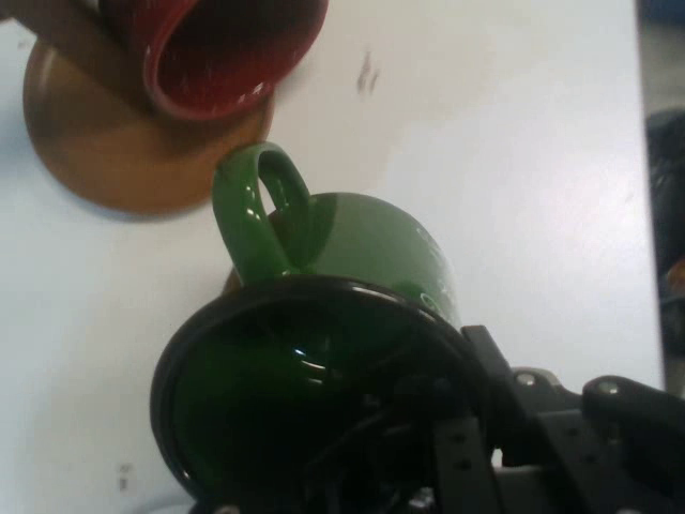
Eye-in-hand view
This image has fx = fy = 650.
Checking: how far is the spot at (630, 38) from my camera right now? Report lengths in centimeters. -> It's 35.6 cm away.
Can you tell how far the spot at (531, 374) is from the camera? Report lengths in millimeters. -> Depth: 149 mm.
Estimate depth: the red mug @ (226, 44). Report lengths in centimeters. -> About 34.3 cm.
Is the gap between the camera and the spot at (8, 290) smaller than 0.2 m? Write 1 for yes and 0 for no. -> 0
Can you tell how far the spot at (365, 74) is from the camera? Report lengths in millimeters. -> Roughly 369 mm.
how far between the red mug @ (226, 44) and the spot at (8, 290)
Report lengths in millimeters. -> About 191 mm, straight-line.
